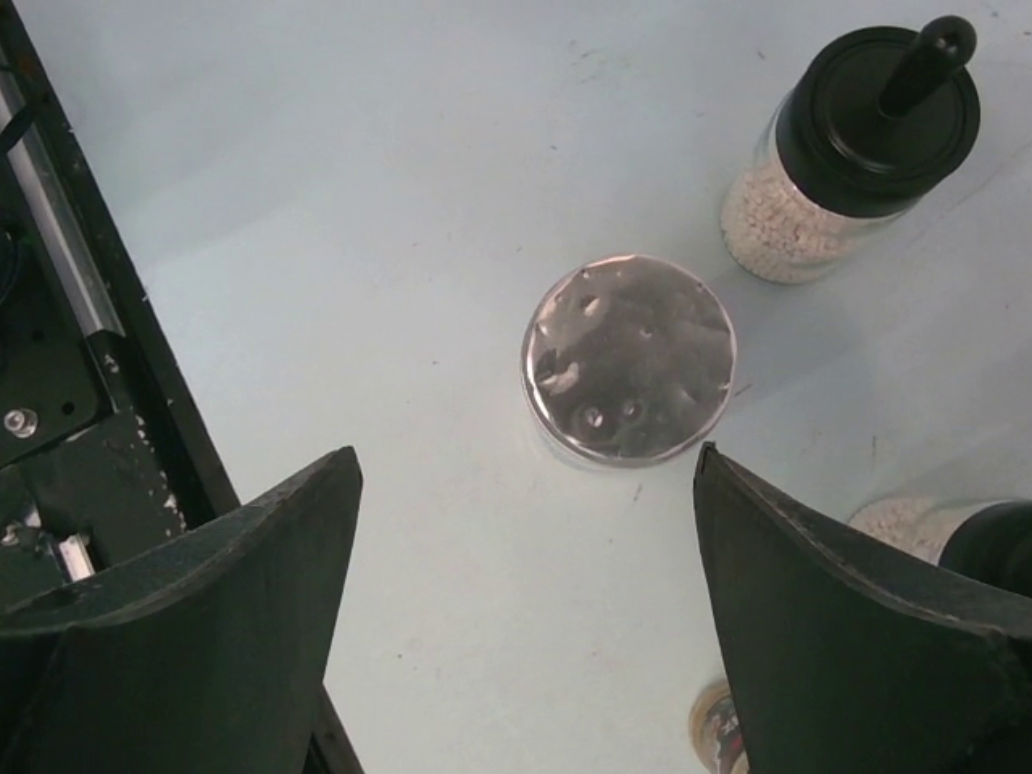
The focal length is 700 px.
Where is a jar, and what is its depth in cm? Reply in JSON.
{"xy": [869, 136], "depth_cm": 23.2}
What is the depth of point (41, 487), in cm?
32.9
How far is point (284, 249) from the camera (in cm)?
34.8
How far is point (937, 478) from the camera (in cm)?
32.3
